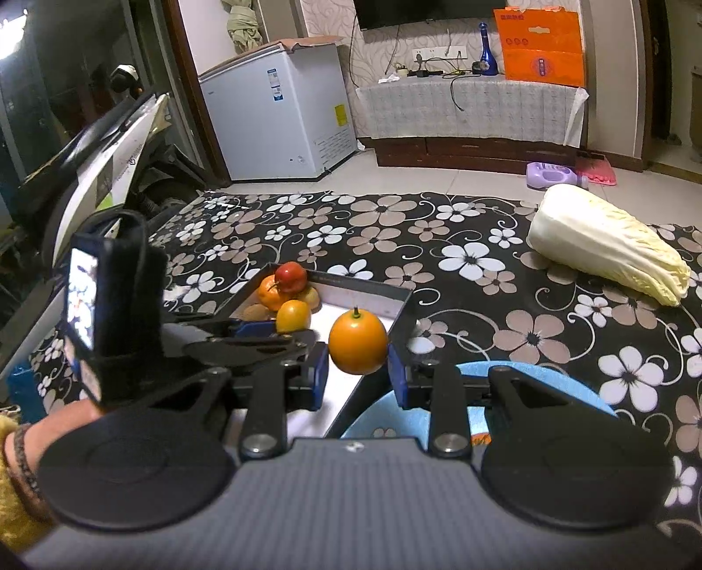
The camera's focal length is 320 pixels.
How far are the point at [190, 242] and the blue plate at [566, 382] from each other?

The point at [190, 242] and the blue plate at [566, 382] sit about 0.605 m from each other.

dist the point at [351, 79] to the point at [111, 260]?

The distance from the point at [351, 79] to the point at [111, 260] is 2.300 m.

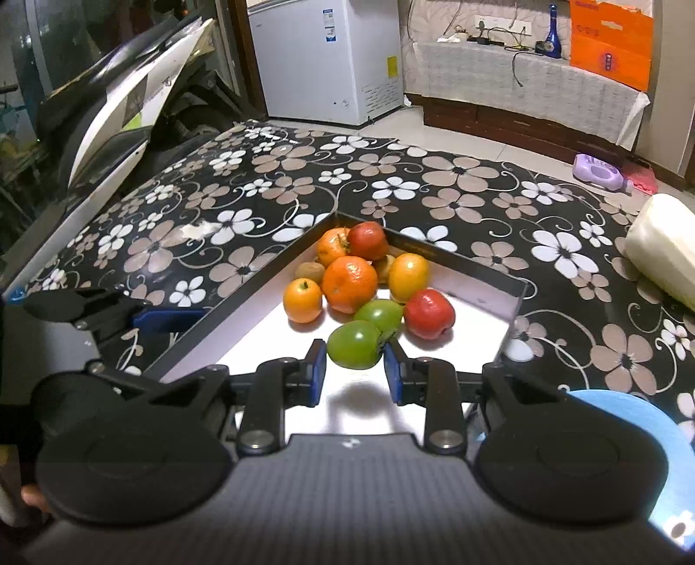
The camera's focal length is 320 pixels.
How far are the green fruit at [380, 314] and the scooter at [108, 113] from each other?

The green fruit at [380, 314] and the scooter at [108, 113] sit about 1.064 m from each other.

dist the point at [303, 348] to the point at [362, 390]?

The distance from the point at [303, 348] to the point at [362, 390] is 0.056 m.

